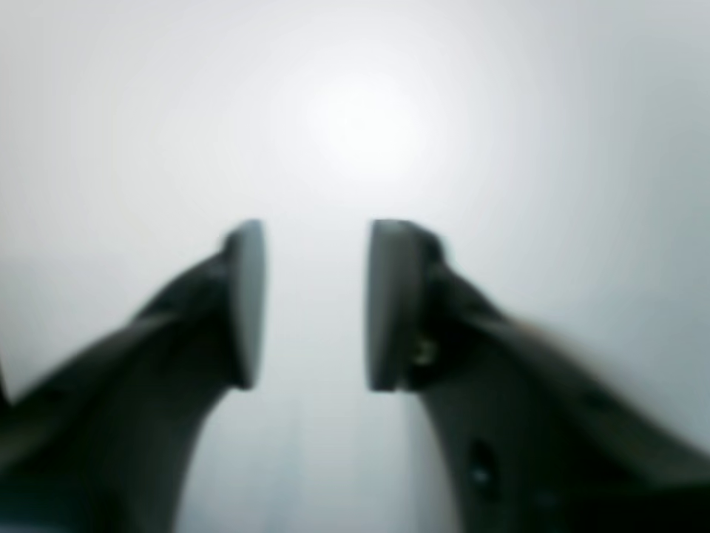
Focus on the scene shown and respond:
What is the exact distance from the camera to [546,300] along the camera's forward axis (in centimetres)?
16.3

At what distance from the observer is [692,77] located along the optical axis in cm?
14.3

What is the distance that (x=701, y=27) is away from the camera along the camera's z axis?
142 millimetres

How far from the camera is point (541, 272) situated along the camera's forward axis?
164mm

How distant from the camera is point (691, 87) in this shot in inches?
5.64
